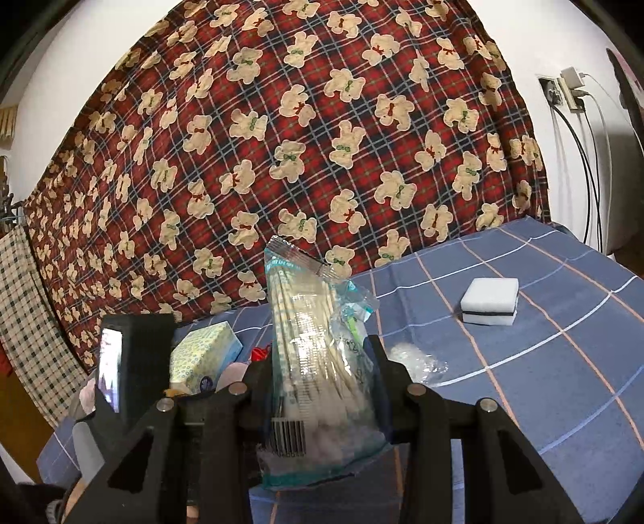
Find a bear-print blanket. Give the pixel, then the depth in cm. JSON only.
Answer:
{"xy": [322, 141], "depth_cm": 37.5}

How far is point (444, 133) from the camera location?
34.4 cm

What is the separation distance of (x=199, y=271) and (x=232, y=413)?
479 mm

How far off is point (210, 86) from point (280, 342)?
46.6 centimetres

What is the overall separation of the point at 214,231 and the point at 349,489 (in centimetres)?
45.4

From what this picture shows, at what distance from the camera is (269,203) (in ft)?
1.368

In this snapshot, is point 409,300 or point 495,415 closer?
point 495,415

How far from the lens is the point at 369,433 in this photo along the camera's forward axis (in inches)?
2.87

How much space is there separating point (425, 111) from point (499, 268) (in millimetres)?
283

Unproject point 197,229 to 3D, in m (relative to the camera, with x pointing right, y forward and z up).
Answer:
(-0.250, 0.434, 0.096)

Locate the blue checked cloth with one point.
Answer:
(543, 362)

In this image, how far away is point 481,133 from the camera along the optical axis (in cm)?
32.9

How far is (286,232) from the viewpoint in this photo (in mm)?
447

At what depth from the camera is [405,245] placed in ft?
1.439

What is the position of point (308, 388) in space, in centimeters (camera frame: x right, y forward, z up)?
(-0.5, 7.7, -3.7)

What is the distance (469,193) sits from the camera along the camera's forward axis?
1.249 feet

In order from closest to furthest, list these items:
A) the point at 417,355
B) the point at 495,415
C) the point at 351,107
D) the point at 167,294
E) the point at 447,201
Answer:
the point at 495,415 → the point at 417,355 → the point at 351,107 → the point at 447,201 → the point at 167,294

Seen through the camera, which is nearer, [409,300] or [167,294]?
[409,300]

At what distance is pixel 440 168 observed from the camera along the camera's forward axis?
14.57 inches
